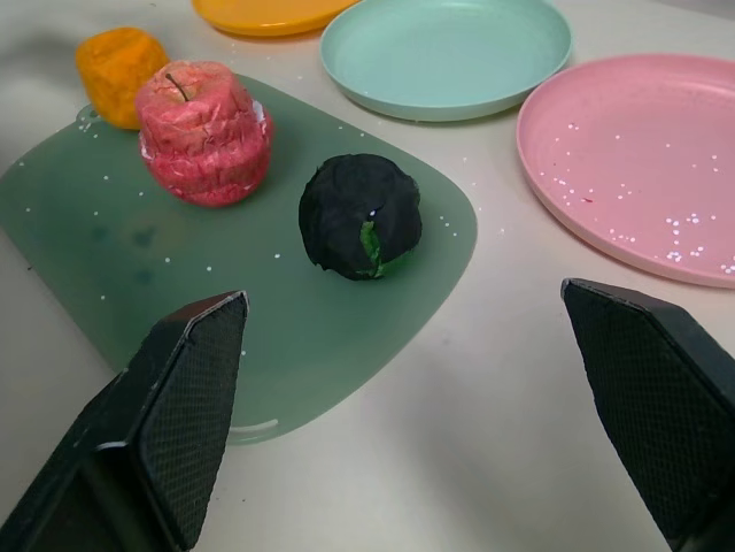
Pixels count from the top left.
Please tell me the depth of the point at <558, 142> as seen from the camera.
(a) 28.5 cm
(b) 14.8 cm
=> a
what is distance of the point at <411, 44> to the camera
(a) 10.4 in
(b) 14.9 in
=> b
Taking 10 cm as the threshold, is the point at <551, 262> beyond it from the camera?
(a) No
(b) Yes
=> b
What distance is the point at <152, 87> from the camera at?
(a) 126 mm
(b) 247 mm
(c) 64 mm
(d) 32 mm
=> b
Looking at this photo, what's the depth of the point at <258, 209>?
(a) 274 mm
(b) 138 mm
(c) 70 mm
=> a
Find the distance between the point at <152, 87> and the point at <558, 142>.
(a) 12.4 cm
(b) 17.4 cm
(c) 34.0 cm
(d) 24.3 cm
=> d
